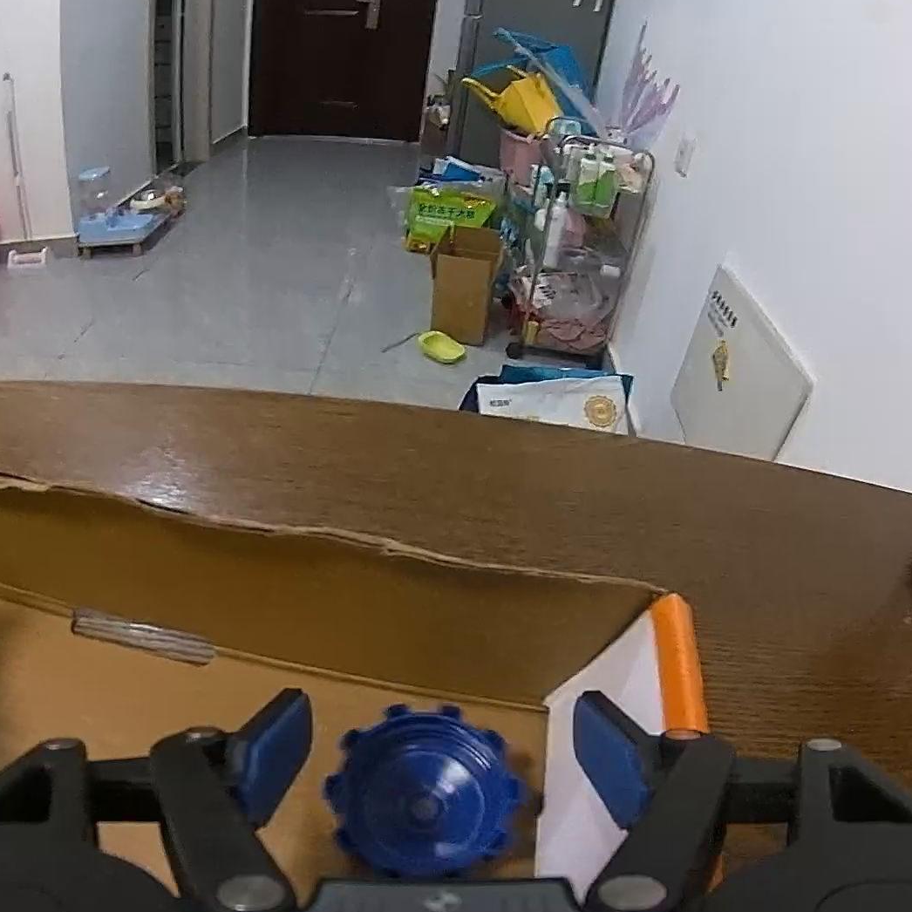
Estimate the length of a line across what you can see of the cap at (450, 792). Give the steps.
True size ~ 5.5 cm
Edge pixels: (323, 792), (526, 792)
Size in pixels = 526 - 323 = 203 px
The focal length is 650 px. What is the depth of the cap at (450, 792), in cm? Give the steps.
Depth = focal length * true size / size in pixels = 650 * 5.5 / 203 = 17.6 cm
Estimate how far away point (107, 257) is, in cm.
215.9
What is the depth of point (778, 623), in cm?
25.8
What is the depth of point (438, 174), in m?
2.285
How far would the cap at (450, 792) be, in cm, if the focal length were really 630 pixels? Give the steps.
Depth = focal length * true size / size in pixels = 630 * 5.5 / 203 = 17.1 cm
